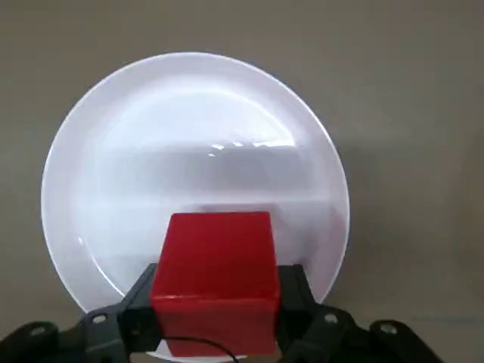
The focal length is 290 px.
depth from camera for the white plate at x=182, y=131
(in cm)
18.0 centimeters.

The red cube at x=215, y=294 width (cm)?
4.7 centimeters.

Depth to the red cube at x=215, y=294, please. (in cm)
10.7 centimeters.

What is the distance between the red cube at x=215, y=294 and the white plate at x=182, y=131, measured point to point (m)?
0.107 meters.

